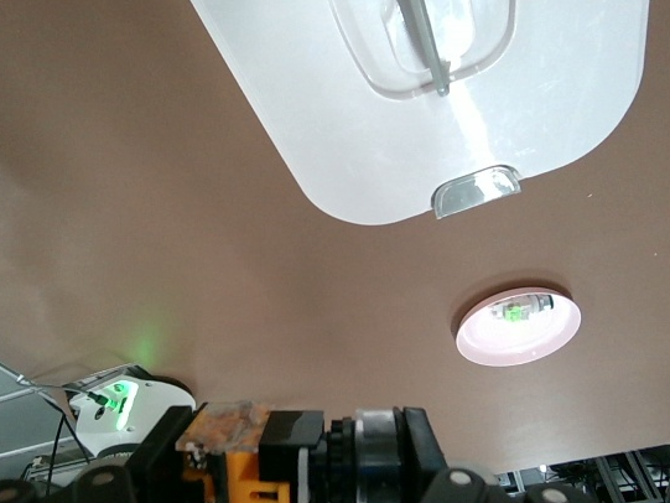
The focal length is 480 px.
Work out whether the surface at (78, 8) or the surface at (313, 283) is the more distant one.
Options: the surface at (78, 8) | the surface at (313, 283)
the surface at (313, 283)
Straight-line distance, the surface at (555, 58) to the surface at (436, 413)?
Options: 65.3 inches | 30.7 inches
30.7 inches
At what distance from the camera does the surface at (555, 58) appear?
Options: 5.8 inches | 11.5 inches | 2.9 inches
11.5 inches
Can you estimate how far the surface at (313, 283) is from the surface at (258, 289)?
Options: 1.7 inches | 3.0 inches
3.0 inches
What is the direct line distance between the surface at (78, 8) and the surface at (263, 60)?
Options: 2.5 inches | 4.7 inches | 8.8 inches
8.8 inches
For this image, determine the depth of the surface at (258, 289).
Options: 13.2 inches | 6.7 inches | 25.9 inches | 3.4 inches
25.9 inches
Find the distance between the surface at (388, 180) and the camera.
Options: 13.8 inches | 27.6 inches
13.8 inches
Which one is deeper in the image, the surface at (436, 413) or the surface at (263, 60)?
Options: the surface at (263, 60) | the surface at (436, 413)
the surface at (436, 413)
